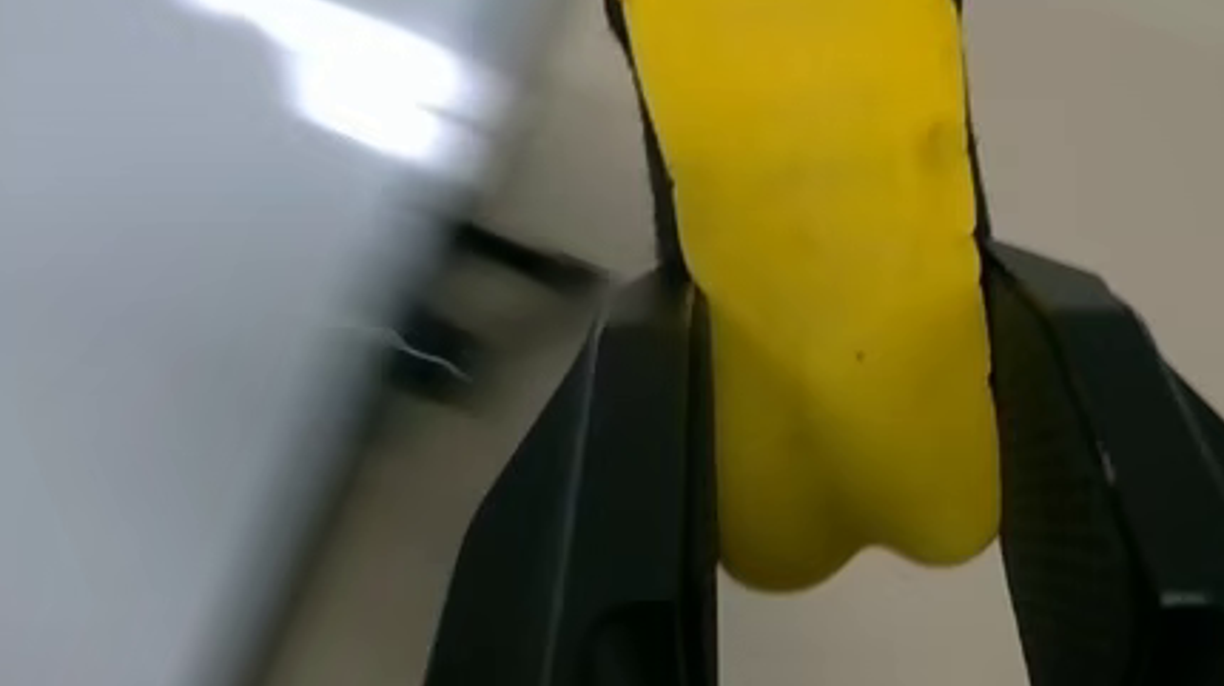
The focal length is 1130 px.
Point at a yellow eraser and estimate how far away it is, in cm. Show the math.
Pixel: (812, 231)
Endpoints: (672, 211), (972, 160)
Size in the image = √((972 − 672)² + (211 − 160)²) = 304 px
Physical size ≈ 2.5 cm
Depth = focal length × physical size ÷ size in the image = 1130 × 2.5 ÷ 304 = 9.3 cm
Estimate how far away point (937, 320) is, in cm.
9.1
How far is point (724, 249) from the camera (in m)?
0.091
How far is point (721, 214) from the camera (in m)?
0.091
